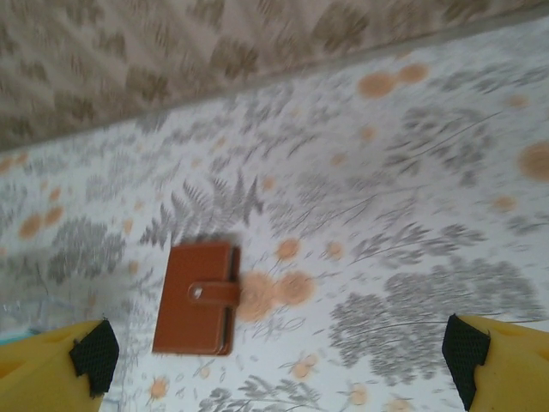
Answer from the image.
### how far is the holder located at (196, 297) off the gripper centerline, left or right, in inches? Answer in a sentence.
Lining my fingers up with the holder located at (196, 297) takes a sideways move of 2.9 in left.

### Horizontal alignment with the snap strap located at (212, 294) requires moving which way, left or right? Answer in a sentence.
Measured against the claw, the snap strap located at (212, 294) lies left.

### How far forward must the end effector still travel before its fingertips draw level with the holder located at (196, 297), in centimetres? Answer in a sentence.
The gripper's remaining advance to be level with the holder located at (196, 297) is 17.5 cm.

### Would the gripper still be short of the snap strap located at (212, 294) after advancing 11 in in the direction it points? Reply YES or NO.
NO.

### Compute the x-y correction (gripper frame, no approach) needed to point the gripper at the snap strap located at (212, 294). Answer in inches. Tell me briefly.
Move the gripper 2.3 in left and 5.1 in down.

